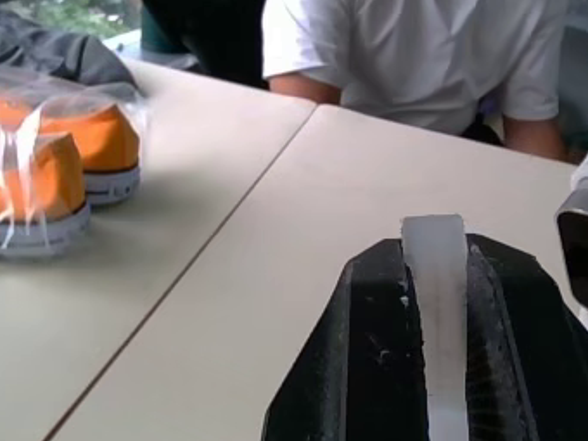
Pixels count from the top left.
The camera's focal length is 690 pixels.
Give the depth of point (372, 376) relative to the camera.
Estimated at 2.6 in.
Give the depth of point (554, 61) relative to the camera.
Estimated at 41.1 in.
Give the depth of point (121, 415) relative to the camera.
Estimated at 15.0 in.
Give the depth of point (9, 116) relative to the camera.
Estimated at 18.7 in.
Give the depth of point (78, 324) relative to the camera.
Estimated at 17.1 in.
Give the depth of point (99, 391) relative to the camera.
Estimated at 15.4 in.
